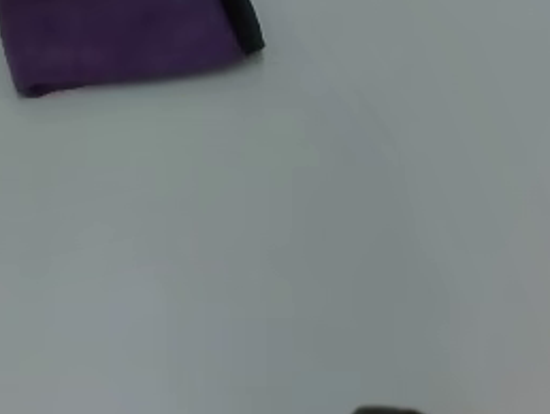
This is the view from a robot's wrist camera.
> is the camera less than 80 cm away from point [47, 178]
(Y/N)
Y
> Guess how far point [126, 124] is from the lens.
55.3 cm
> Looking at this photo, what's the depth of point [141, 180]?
54.0 cm
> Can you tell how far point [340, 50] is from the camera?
58.3 cm
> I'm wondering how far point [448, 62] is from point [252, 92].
8.9 cm
